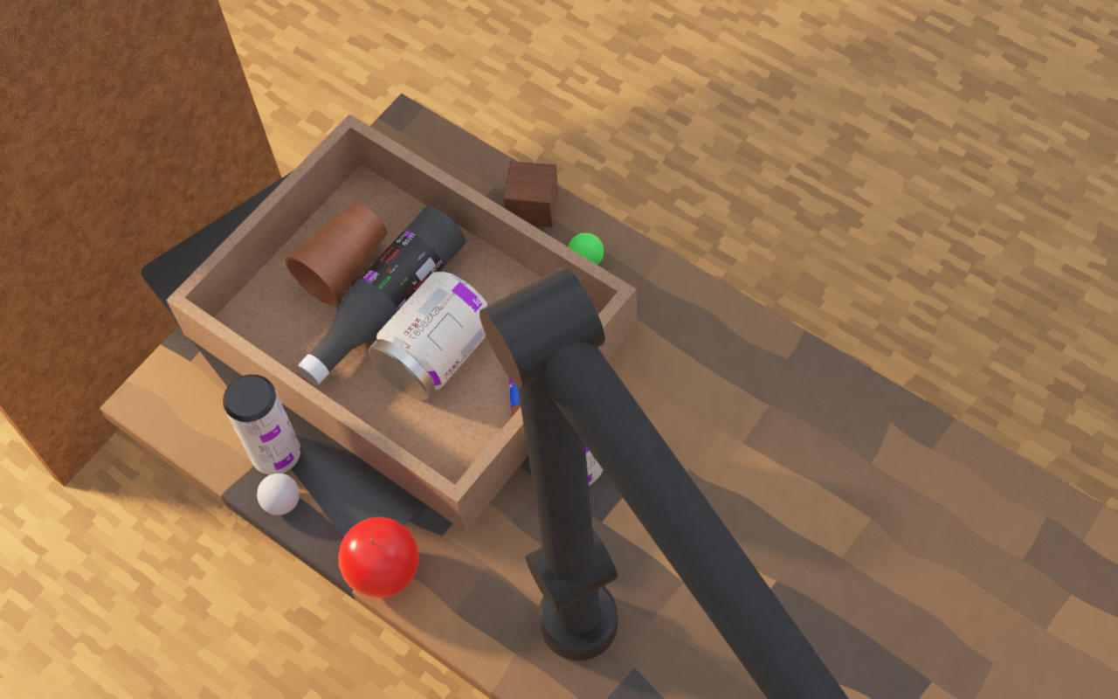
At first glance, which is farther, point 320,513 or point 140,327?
point 140,327

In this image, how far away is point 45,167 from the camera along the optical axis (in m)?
2.000

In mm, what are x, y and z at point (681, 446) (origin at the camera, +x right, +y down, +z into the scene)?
(128, 102, 1700)

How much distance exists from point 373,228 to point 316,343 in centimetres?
14.1

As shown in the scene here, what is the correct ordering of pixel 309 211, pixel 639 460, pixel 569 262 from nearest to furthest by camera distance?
pixel 639 460
pixel 569 262
pixel 309 211

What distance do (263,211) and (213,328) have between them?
15.0 cm

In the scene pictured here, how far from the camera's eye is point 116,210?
2162mm

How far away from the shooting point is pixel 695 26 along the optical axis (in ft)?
9.041

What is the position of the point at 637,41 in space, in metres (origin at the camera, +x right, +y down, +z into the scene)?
(0.132, -0.519, 2.748)

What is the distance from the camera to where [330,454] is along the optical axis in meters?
1.718

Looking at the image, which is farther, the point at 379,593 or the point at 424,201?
the point at 424,201

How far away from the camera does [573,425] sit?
107.6cm

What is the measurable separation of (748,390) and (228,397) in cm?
54.1

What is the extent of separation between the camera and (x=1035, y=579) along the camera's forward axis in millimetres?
1608

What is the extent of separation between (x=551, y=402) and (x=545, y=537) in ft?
0.895

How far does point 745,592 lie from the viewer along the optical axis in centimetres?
106.5

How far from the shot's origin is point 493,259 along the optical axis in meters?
1.820
